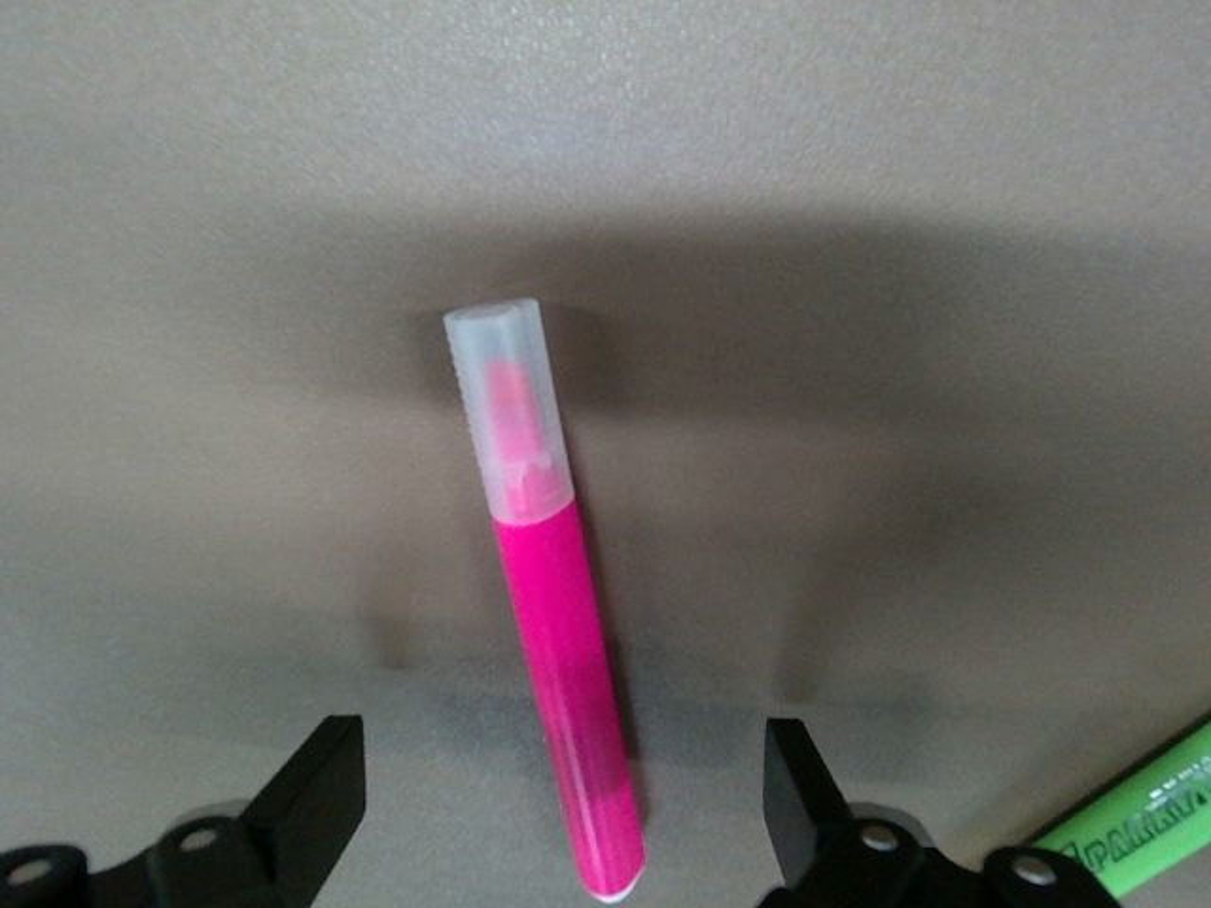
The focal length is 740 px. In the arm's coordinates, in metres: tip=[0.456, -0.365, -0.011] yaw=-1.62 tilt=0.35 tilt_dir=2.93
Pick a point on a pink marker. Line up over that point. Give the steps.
Pink marker: pixel (498, 345)
Going straight down, the gripper lands at: (565, 739)
Error right in the image ≈ -0.006 m
Error up in the image ≈ 0.094 m
Image right, in the arm's axes = (cos(yaw), sin(yaw)) = (cos(-1.62), sin(-1.62)) = (-0.049, -0.999)
Image up, in the arm's axes = (-sin(yaw), cos(yaw)) = (0.999, -0.049)
Move = error right · image right + error up · image up = -0.006 · (-0.049, -0.999) + 0.094 · (0.999, -0.049) = (0.094, 0.001) m
Target = tip + move = (0.456, -0.365) + (0.094, 0.001) = (0.550, -0.364) m
Length of the move = √(0.094² + 0.001²) = 0.094 m
Lined up already (within 0.02 m)? 0.094 ≥ 0.02, so no
